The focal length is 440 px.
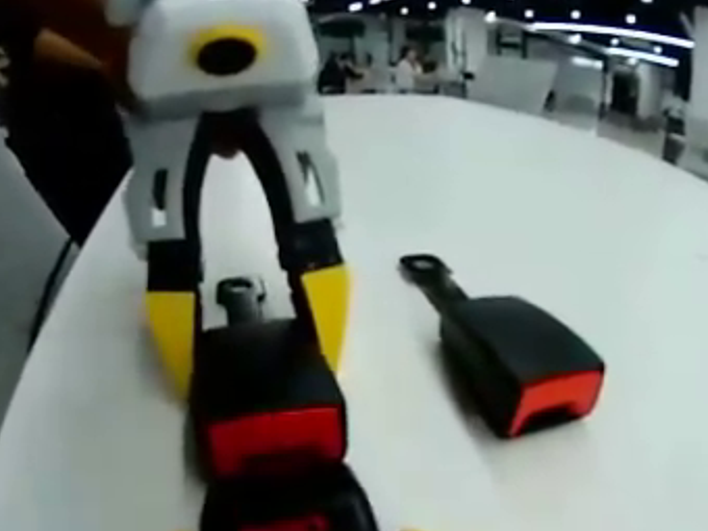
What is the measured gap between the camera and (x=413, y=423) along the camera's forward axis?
0.164m

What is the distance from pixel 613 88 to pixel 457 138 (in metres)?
5.178

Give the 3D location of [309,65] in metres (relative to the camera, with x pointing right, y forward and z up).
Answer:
(-0.015, 0.163, 0.081)

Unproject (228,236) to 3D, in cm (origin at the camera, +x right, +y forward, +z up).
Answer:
(-9.8, 33.6, 2.5)

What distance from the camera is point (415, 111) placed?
3.701 ft

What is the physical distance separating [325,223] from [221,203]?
0.257m

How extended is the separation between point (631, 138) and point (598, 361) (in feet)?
18.271

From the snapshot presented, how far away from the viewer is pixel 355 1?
521.8cm

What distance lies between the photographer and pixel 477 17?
4.926 m

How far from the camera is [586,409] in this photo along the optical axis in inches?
6.18

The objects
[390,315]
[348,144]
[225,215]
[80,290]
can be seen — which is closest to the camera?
[390,315]

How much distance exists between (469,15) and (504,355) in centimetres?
603.4

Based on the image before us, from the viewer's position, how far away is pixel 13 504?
0.361ft

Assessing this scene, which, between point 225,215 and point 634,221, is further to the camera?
point 634,221

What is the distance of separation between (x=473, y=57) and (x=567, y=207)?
18.086ft

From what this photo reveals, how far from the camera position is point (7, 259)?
0.239 meters

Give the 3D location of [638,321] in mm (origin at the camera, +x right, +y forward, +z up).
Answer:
(183, 238, -26)

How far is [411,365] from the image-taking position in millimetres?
196

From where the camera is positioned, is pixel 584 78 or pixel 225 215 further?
pixel 584 78

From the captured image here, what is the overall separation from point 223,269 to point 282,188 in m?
0.111

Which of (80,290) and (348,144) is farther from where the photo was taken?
(348,144)

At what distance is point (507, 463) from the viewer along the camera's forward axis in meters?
0.145

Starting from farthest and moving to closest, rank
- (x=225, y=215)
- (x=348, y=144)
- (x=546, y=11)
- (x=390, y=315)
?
(x=546, y=11), (x=348, y=144), (x=225, y=215), (x=390, y=315)
